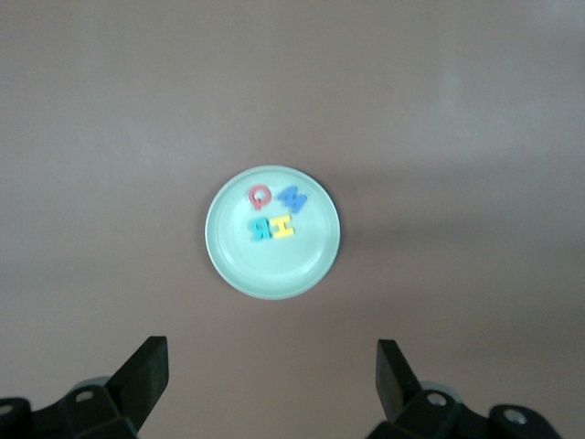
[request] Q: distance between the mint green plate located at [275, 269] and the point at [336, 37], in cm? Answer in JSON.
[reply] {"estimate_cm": 35.8}
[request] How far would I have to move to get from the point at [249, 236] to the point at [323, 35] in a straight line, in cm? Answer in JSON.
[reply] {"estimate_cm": 31.6}
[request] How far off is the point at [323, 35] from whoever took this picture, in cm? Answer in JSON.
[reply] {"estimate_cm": 51.3}
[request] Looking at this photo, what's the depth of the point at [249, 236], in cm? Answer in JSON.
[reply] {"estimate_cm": 54.7}
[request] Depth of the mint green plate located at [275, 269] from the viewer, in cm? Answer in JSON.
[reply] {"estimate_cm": 55.6}
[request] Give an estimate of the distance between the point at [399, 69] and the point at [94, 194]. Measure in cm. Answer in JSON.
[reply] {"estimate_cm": 49.3}
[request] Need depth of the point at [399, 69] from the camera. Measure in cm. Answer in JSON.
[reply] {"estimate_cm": 52.7}
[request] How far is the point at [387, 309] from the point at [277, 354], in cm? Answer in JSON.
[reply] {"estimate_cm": 19.6}
